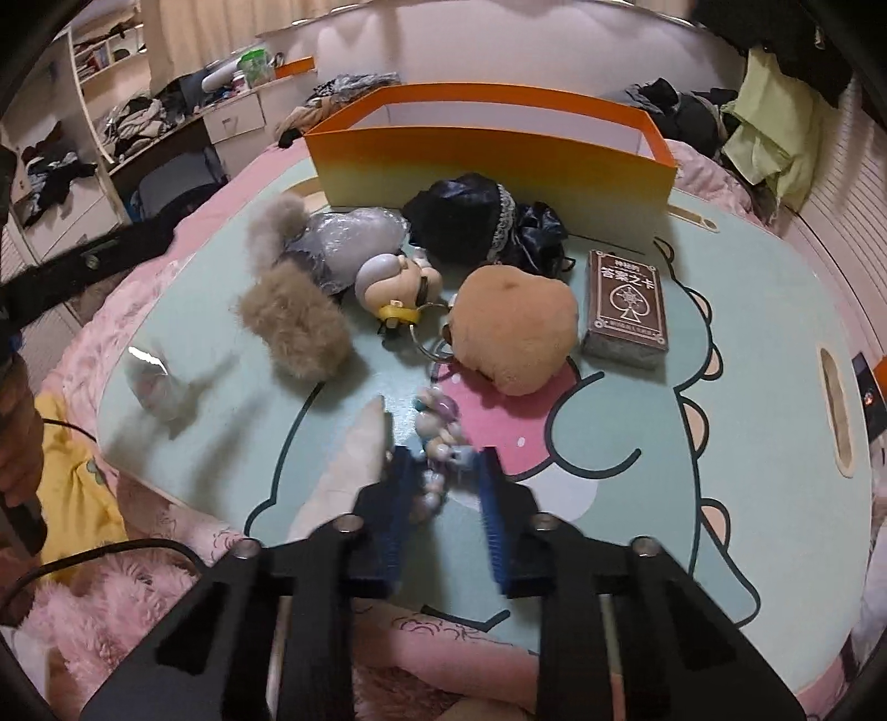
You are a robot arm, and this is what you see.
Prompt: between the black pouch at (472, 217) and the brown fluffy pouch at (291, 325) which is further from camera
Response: The black pouch.

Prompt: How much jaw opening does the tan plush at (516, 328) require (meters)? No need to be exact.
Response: 0.05m.

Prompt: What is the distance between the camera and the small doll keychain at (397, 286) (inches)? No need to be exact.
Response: 6in.

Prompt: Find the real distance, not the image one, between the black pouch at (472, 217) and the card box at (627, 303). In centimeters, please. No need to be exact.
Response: 8cm.

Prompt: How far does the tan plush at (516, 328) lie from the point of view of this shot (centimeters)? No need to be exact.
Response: 12cm.

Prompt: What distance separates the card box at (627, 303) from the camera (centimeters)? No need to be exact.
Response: 14cm.

